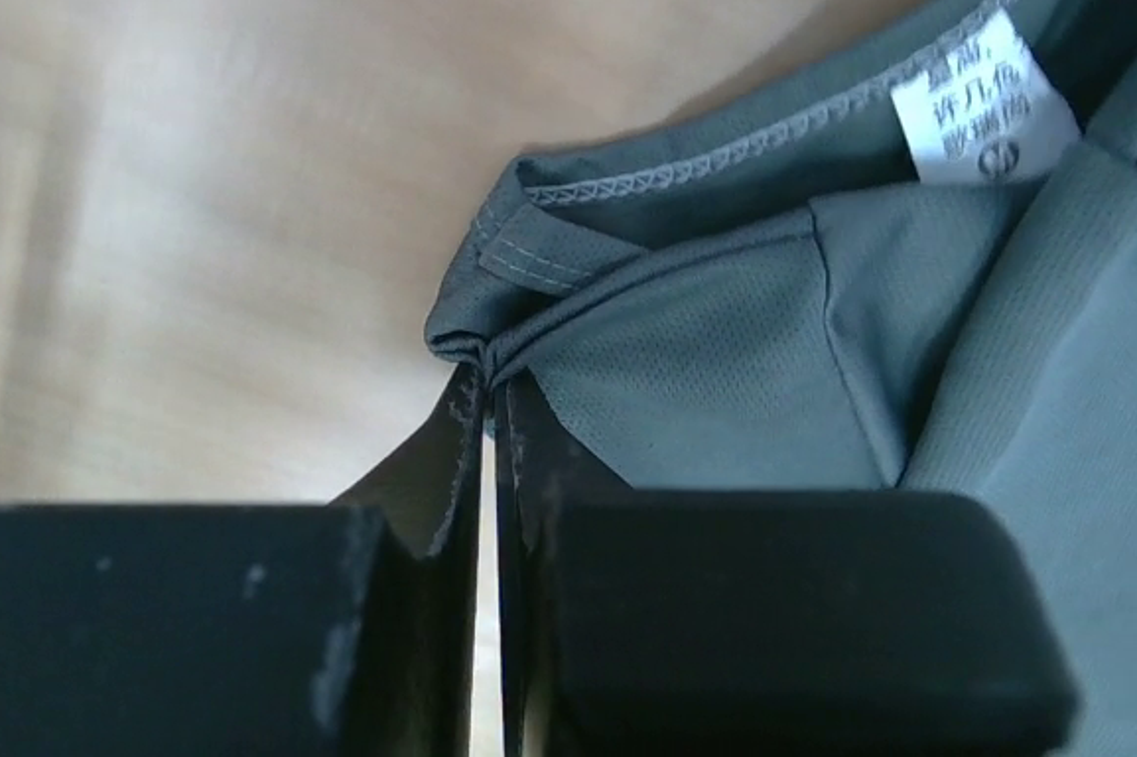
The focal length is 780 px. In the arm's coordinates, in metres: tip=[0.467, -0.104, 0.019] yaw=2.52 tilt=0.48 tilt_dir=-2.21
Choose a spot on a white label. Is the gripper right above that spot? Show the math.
White label: at (986, 121)
Spot straight below the gripper: (494, 375)
Gap right in the picture ≈ 0.082 m
Gap up in the picture ≈ 0.050 m
Picture right, in the arm's axes = (cos(yaw), sin(yaw)) = (cos(2.52), sin(2.52)) = (-0.813, 0.582)
Picture up, in the arm's axes = (-sin(yaw), cos(yaw)) = (-0.582, -0.813)
Move = gap right * picture right + gap up * picture up = 0.082 * (-0.813, 0.582) + 0.050 * (-0.582, -0.813) = (-0.096, 0.007) m
Goal = tip + move = (0.467, -0.104) + (-0.096, 0.007) = (0.371, -0.097) m
Length of the move = sqrt((-0.096)^2 + 0.007^2) = 0.096 m
Lined up (within 0.02 m)? 0.096 >= 0.02, so no
